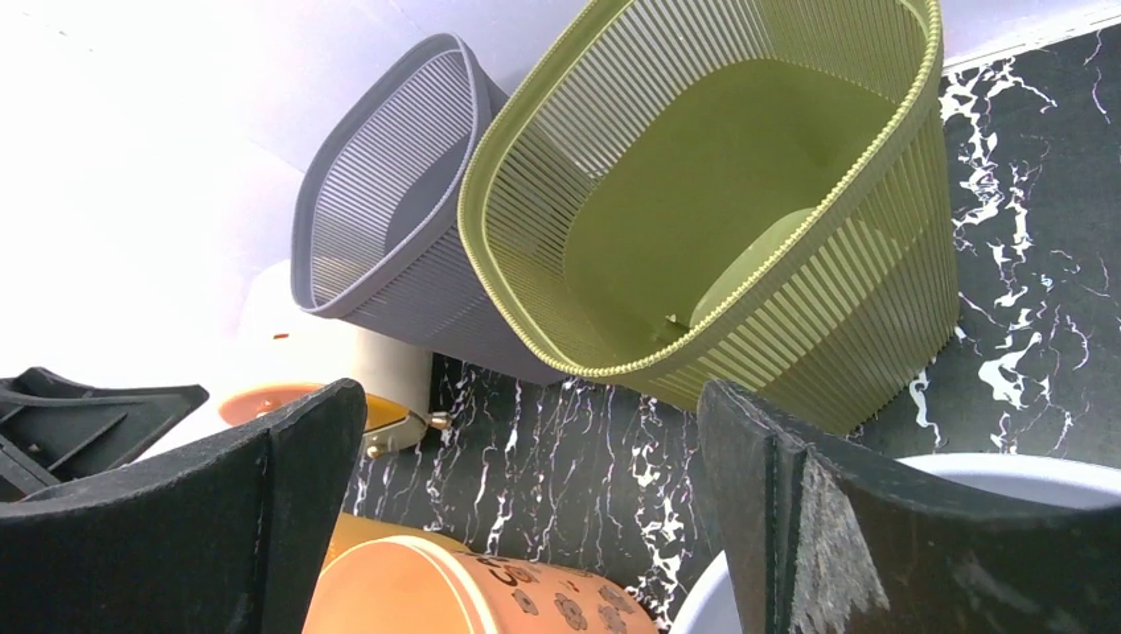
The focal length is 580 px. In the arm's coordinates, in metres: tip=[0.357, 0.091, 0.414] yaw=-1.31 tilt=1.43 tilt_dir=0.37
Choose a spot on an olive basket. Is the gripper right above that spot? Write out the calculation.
Olive basket: at (740, 198)
Going straight down, the gripper lands at: (877, 549)
Gap right in the image ~ -0.016 m
Gap up in the image ~ 0.284 m
Image right, in the arm's axes = (cos(yaw), sin(yaw)) = (cos(-1.31), sin(-1.31)) = (0.258, -0.966)
Image up, in the arm's axes = (-sin(yaw), cos(yaw)) = (0.966, 0.258)
Move = gap right * image right + gap up * image up = -0.016 * (0.258, -0.966) + 0.284 * (0.966, 0.258) = (0.270, 0.089) m
Goal = tip + move = (0.357, 0.091) + (0.270, 0.089) = (0.627, 0.180) m
Length of the move = sqrt(0.270**2 + 0.089**2) = 0.284 m
Lined up (within 0.02 m)? 0.284 >= 0.02, so no
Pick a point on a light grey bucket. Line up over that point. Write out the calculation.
Light grey bucket: at (1034, 481)
Going straight down, the gripper lands at: (877, 549)
Gap right in the image ~ 0.098 m
Gap up in the image ~ -0.016 m (measured in the arm's xy plane; from this camera angle, the point appears above the landing spot)
Image right, in the arm's axes = (cos(yaw), sin(yaw)) = (cos(-1.31), sin(-1.31)) = (0.258, -0.966)
Image up, in the arm's axes = (-sin(yaw), cos(yaw)) = (0.966, 0.258)
Move = gap right * image right + gap up * image up = 0.098 * (0.258, -0.966) + (-0.016) * (0.966, 0.258) = (0.010, -0.099) m
Goal = tip + move = (0.357, 0.091) + (0.010, -0.099) = (0.367, -0.008) m
Length of the move = sqrt(0.010**2 + (-0.099)**2) = 0.100 m
Already lined up (within 0.02 m)? 0.100 >= 0.02, so no
